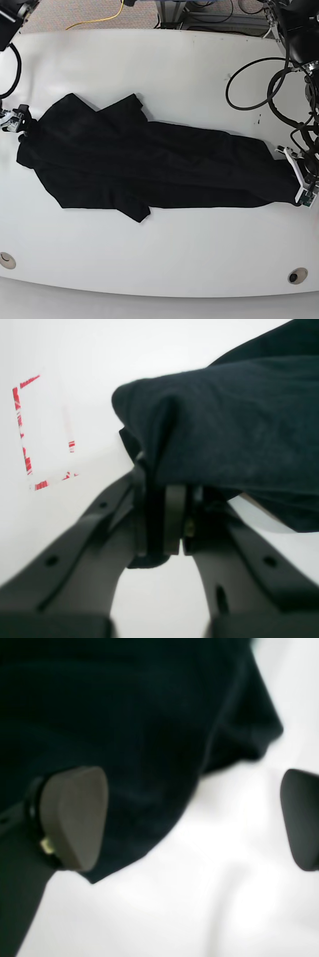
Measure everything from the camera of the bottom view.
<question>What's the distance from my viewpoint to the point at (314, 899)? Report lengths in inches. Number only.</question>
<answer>5.6</answer>
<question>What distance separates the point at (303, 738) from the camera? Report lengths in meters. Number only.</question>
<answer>0.141</answer>
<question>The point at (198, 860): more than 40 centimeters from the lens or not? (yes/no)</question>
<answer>No.</answer>
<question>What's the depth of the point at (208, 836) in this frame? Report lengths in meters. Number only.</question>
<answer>0.180</answer>
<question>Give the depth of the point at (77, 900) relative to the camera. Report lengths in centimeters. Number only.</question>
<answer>26.1</answer>
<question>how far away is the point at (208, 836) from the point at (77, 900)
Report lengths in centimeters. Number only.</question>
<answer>16.4</answer>
